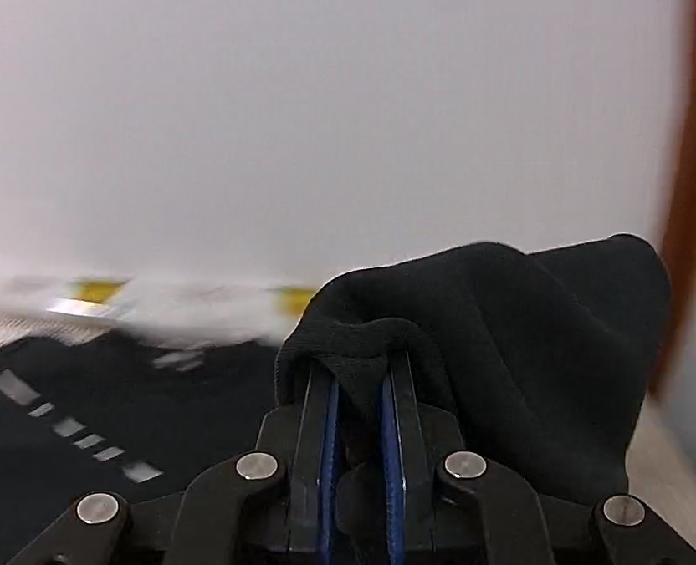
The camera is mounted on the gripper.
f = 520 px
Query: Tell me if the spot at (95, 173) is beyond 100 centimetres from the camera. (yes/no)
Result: no
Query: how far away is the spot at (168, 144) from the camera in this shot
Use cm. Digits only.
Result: 47.8
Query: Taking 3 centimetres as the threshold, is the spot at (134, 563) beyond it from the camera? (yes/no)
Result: yes
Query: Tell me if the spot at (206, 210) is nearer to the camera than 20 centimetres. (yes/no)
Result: no
